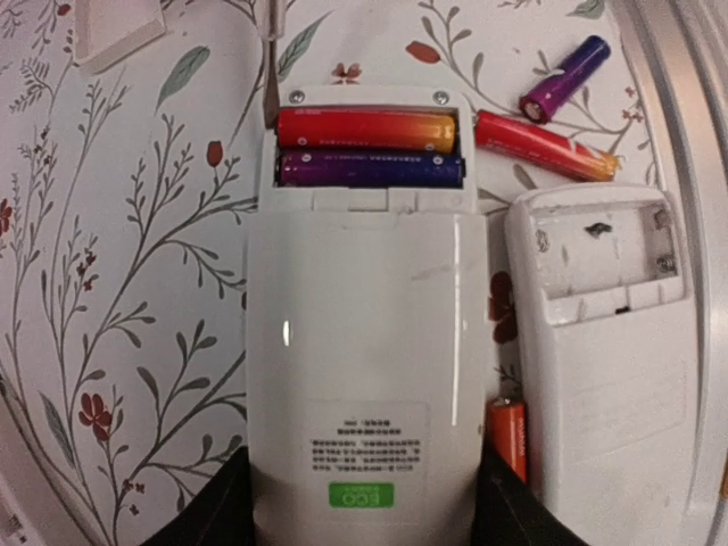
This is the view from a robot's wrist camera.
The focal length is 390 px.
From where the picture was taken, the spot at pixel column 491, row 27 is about 107 millimetres away.
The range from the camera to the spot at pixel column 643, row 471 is 75 millimetres.
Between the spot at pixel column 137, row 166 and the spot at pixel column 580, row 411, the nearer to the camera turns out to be the spot at pixel column 580, row 411.
